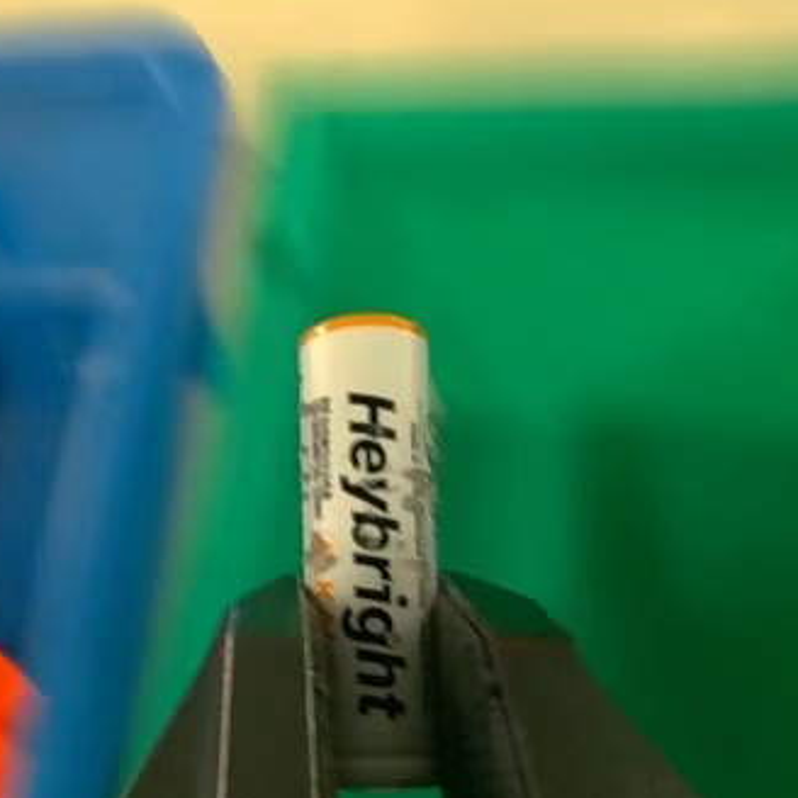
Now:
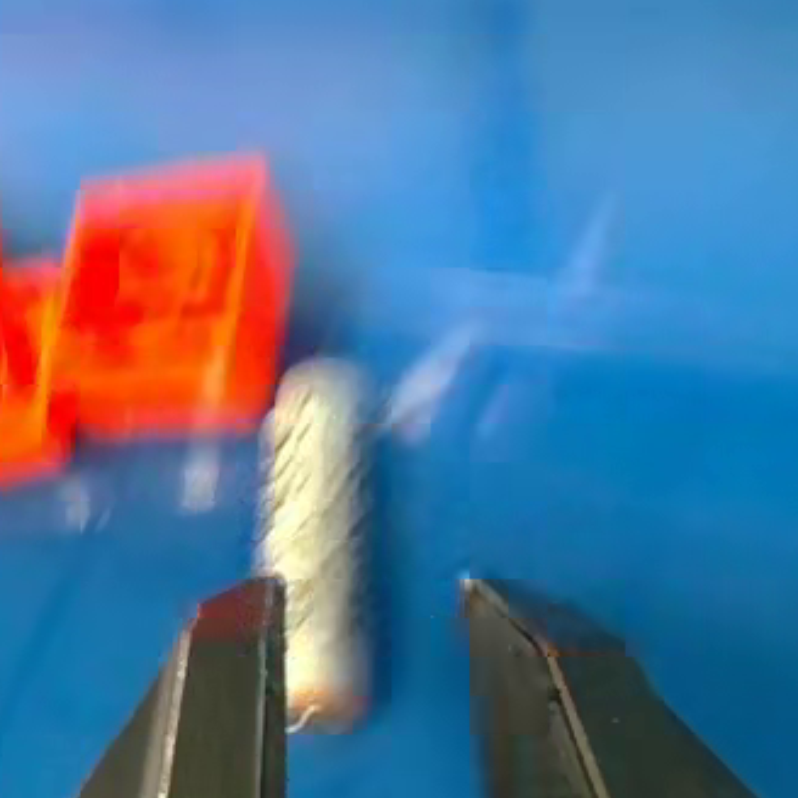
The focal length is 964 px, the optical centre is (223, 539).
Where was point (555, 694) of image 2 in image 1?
on the gripper
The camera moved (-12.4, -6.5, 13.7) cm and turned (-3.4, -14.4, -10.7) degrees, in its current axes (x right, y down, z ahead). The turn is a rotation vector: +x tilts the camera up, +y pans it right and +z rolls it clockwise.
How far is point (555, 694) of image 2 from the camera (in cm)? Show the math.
In image 1: it moves with the camera, so can't triangulate
Estimated depth: about 7.3 cm
